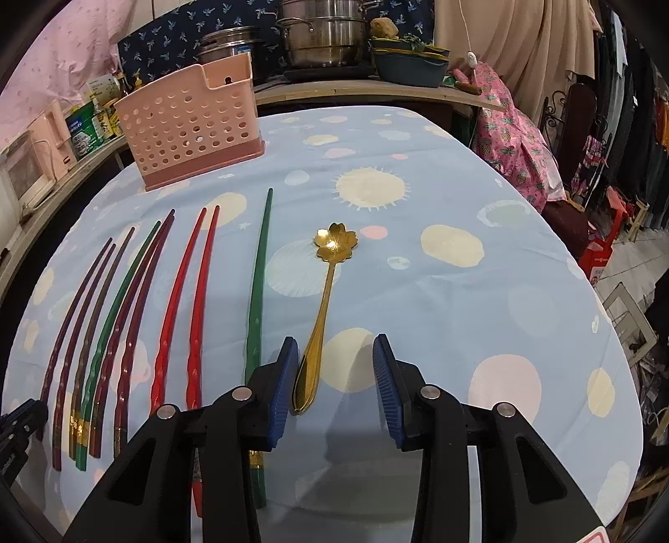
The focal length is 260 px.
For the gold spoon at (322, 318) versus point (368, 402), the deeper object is the gold spoon at (322, 318).
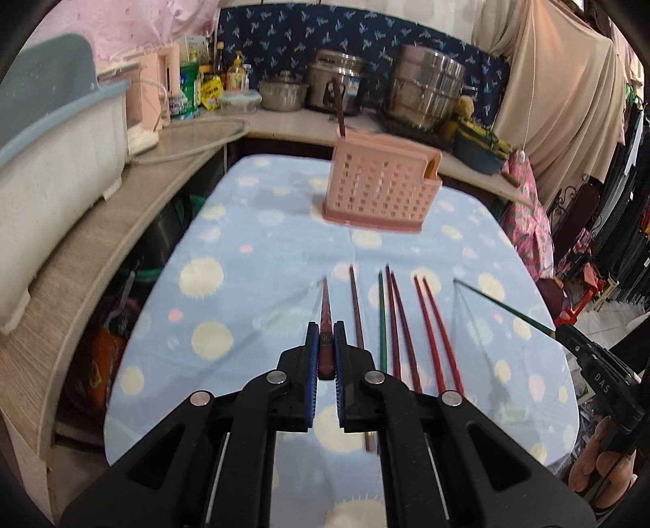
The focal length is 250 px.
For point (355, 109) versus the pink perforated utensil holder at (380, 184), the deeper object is point (355, 109).
